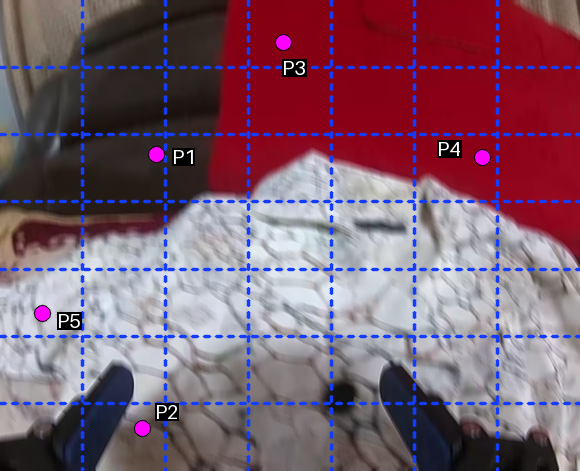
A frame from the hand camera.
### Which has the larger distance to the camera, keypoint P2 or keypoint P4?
keypoint P4

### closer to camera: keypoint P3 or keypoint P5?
keypoint P5

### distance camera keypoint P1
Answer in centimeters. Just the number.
46.1

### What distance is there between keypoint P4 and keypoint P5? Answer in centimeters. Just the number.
61.2

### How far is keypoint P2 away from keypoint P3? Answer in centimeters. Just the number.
55.9

